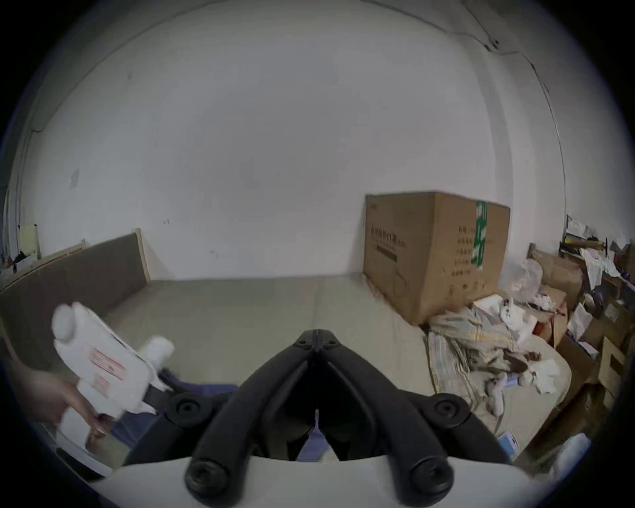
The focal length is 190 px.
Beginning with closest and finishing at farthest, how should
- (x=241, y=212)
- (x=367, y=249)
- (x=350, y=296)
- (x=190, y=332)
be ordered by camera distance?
(x=190, y=332), (x=350, y=296), (x=241, y=212), (x=367, y=249)

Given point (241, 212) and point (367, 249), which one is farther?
point (367, 249)

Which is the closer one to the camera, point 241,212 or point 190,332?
point 190,332

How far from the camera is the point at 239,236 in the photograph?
102.5 centimetres

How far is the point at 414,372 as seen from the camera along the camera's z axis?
1.325 feet

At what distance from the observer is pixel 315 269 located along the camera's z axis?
3.743 feet

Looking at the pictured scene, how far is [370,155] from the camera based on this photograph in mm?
1000

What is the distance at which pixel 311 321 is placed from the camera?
26.32 inches

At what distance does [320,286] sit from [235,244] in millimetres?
544

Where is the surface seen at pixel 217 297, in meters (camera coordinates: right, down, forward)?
(-0.495, 0.214, 0.828)

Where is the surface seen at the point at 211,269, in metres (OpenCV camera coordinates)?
(-0.659, 0.096, 1.049)

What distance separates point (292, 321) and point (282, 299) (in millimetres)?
180

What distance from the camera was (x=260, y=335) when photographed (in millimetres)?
586

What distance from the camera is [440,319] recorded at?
0.528 meters

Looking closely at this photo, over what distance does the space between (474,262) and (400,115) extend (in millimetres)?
1017

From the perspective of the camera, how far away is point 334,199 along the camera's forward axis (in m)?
1.047

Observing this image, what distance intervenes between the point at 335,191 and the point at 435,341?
889mm

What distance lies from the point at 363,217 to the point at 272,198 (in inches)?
21.59

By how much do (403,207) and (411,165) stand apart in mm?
600

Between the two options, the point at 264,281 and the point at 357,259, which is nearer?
the point at 264,281

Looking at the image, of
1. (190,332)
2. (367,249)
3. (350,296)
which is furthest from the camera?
(367,249)

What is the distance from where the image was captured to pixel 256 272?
1.095 metres

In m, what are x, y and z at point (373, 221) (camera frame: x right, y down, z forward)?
(0.307, -0.183, 0.996)
